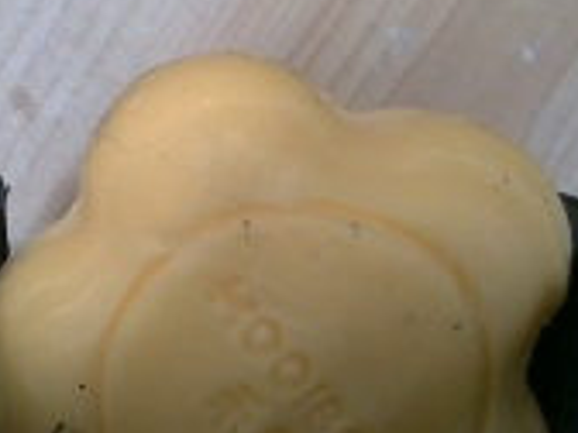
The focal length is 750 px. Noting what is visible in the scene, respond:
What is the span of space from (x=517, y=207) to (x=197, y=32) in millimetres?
61

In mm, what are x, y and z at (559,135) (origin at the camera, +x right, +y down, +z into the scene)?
(41, -12, 123)

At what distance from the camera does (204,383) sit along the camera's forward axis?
65mm

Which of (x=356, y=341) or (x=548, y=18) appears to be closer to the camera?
(x=356, y=341)

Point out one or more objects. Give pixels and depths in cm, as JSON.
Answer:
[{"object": "yellow flower-shaped soap", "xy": [273, 352], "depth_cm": 6.5}]

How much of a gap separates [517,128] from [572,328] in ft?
0.149

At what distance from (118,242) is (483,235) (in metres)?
0.033

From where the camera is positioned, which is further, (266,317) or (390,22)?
(390,22)

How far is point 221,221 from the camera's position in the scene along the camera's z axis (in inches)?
2.55

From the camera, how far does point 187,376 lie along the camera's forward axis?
0.065 meters

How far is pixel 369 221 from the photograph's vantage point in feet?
0.220

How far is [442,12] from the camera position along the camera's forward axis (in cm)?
11.9

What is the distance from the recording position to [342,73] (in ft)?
0.387

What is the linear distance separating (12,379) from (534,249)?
50 mm

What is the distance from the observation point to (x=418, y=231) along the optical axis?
2.68 inches

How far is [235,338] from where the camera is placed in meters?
0.065

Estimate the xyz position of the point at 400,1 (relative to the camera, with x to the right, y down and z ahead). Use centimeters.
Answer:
(1.6, -3.3, 11.8)
